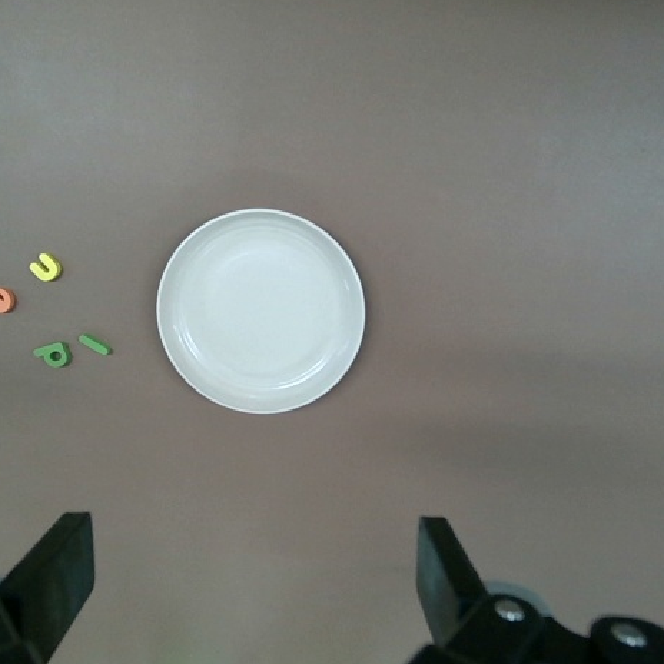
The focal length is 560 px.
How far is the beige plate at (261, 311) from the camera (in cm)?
53.3
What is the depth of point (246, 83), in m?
0.507
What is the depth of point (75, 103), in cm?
51.7
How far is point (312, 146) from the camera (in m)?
0.517
